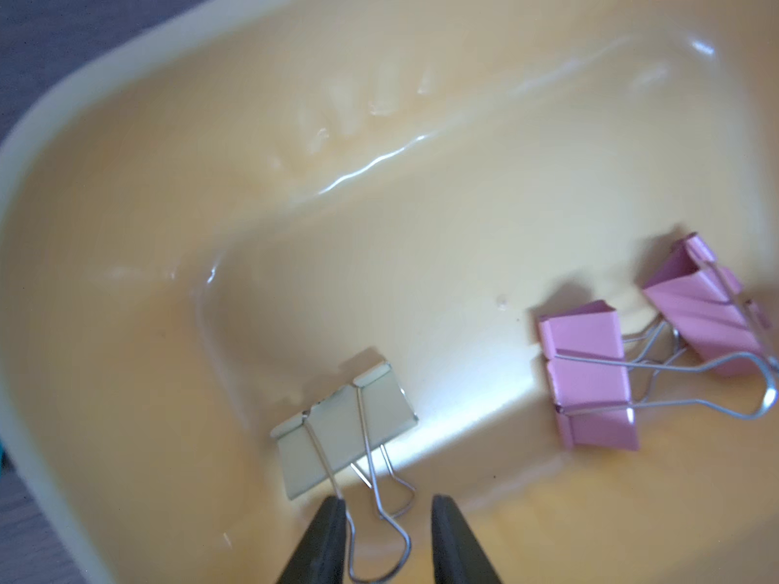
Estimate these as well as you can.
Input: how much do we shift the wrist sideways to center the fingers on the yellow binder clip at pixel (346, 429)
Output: Approximately 1.5 centimetres to the left.
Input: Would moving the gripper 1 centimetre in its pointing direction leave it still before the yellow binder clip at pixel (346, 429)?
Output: yes
